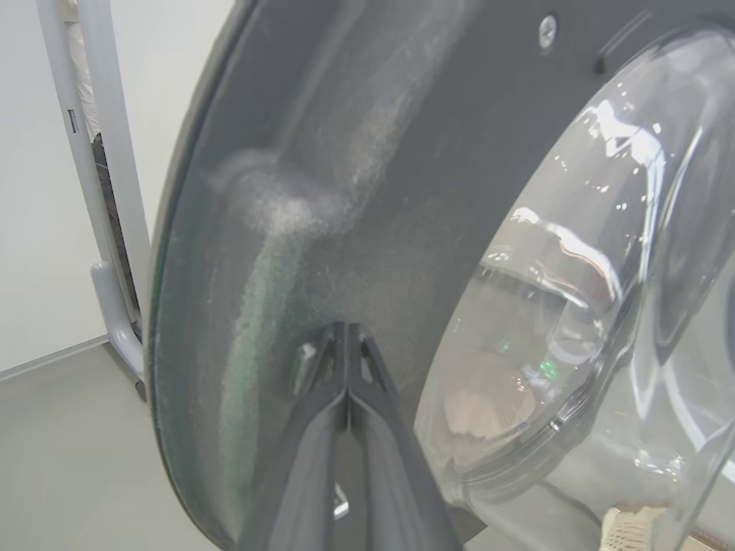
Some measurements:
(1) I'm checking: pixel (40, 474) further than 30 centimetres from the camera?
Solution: yes
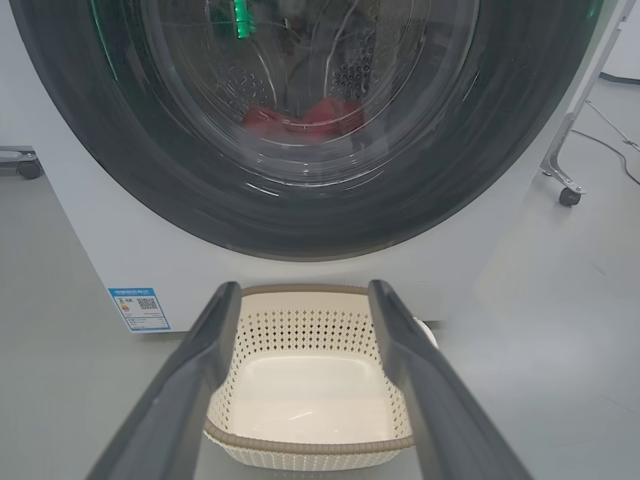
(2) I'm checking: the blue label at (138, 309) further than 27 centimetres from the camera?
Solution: yes
